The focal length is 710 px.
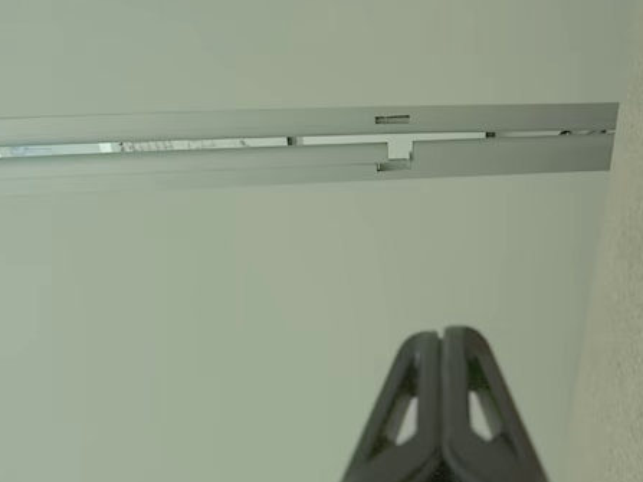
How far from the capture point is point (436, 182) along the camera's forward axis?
723mm

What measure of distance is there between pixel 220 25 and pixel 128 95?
0.108m

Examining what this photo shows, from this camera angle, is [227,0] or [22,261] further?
[22,261]

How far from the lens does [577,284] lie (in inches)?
30.72

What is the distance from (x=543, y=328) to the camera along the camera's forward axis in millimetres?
809

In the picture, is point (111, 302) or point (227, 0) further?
point (111, 302)

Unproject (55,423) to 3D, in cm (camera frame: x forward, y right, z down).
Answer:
(86.4, -30.5, 21.5)

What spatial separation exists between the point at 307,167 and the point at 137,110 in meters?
0.162

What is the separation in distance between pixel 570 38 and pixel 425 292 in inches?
11.98

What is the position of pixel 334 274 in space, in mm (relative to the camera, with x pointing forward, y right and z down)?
(773, 18, 37)

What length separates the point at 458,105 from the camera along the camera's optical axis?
0.690 m

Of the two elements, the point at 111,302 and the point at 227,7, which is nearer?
the point at 227,7

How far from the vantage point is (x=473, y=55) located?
66.9 cm

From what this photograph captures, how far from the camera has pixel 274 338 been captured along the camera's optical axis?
0.810 metres

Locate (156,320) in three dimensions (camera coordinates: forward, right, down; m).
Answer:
(0.796, -0.174, 0.088)

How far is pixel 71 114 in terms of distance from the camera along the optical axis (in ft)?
2.277

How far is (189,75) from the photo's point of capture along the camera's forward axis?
0.678 m

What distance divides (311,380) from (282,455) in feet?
0.400

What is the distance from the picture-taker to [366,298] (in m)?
0.789

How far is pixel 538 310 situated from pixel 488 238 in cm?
11.6

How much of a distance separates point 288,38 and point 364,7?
0.073 m
